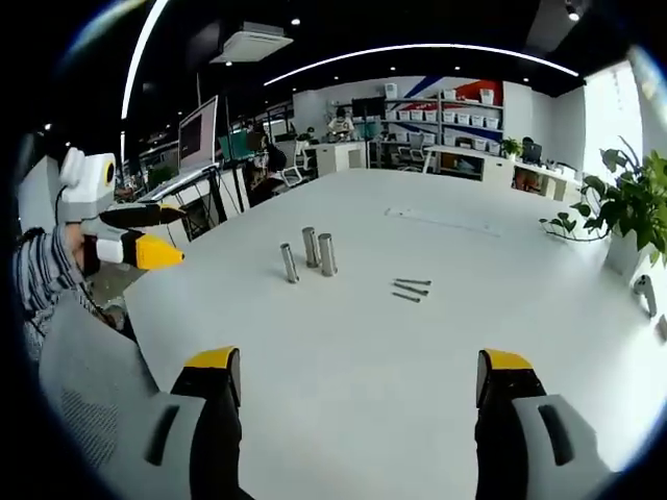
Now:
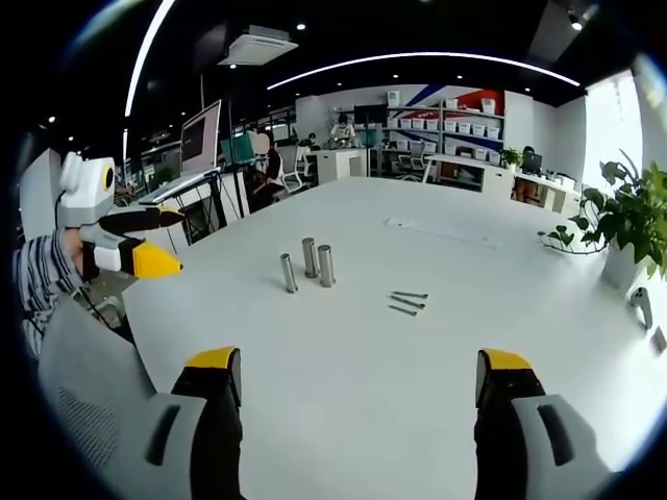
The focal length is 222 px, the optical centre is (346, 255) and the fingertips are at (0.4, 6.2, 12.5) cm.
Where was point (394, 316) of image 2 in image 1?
[396, 304]
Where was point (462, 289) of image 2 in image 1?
[464, 276]
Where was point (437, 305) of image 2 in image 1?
[440, 292]
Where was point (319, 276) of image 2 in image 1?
[320, 266]
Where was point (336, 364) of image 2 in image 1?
[338, 352]
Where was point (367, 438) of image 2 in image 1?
[371, 428]
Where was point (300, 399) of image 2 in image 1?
[302, 390]
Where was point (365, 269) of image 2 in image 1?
[366, 257]
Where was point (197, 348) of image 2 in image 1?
[198, 345]
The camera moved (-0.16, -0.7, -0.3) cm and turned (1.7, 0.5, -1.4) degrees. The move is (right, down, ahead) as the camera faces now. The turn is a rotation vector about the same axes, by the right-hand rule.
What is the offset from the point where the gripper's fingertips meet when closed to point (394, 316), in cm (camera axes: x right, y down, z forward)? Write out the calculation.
In image 1: (396, 304)
Lens distortion: small
Corrected for the turn = (396, 304) rotated by (-1.7, -0.5, 1.4) degrees = (393, 312)
Parallax in y = 312 - 316 = -4 px, too small to triangulate
Depth by eye ≈ 28.2 cm
Right of the camera ≈ 6.3 cm
Down from the camera ≈ 8.2 cm
From the fingertips = (right, down, depth) - fingertips = (6.3, 8.2, 28.2) - (0.4, 6.2, 12.5) = (5.9, 2.0, 15.7) cm
Between the fingers? no
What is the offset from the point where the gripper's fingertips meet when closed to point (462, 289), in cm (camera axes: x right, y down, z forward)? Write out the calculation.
In image 1: (464, 276)
Lens distortion: too large to triangulate
Depth by eye ≈ 31.9 cm
Right of the camera ≈ 18.5 cm
Down from the camera ≈ 5.5 cm
From the fingertips = (right, down, depth) - fingertips = (18.5, 5.5, 31.9) - (0.4, 6.2, 12.5) = (18.1, -0.7, 19.4) cm
Between the fingers? no
